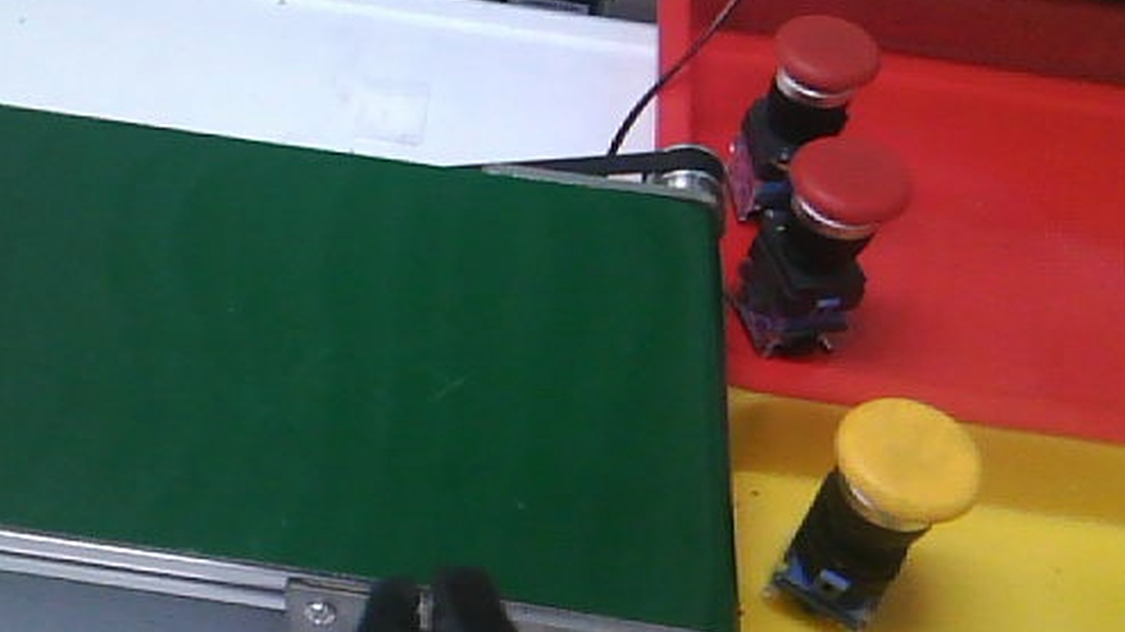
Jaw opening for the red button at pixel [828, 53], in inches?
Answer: 1.3 in.
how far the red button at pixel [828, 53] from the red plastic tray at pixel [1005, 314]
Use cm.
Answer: 12.4 cm.
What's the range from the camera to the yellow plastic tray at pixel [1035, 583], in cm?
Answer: 35.5 cm.
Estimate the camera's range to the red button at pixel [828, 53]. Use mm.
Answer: 394 mm.
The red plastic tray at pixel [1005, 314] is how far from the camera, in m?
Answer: 0.426 m.
